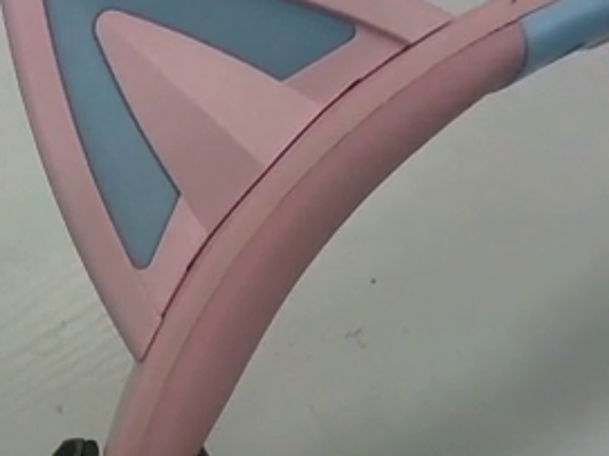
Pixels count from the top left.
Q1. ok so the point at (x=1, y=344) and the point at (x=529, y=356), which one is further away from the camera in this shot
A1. The point at (x=529, y=356)

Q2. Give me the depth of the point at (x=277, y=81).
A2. 0.107 m

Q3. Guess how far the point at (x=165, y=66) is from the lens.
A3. 0.105 m

